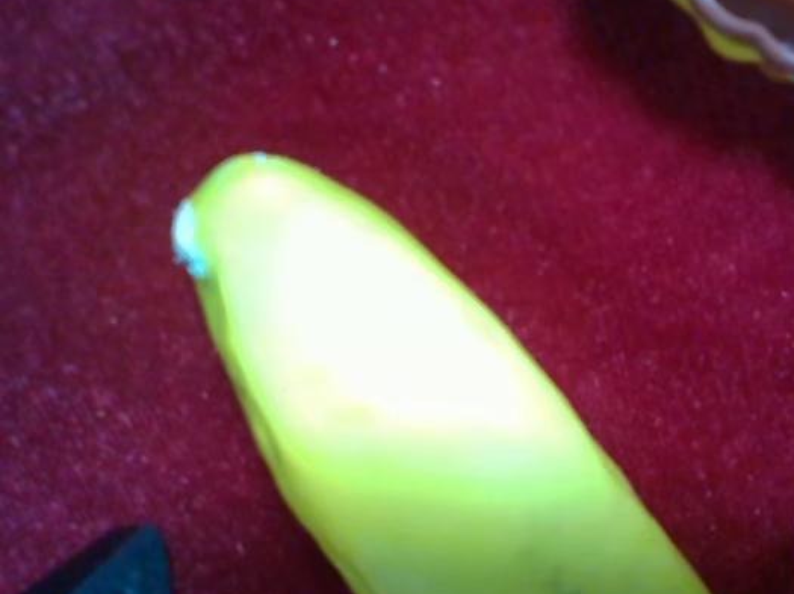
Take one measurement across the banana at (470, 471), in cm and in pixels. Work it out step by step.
Physical span ≈ 3.0 cm
Opposite edges: (342, 574), (563, 398)
Apparent span = √((563 - 342)² + (574 - 398)²) = 283 px
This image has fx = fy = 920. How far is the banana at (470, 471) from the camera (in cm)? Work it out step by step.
Distance = focal length × physical span / apparent span = 920 × 3.0 / 283 = 9.8 cm
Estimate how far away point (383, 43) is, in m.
0.114
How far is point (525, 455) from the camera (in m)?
0.096
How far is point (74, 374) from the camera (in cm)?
11.4
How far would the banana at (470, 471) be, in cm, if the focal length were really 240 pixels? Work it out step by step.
Distance = focal length × physical span / apparent span = 240 × 3.0 / 283 = 2.5 cm
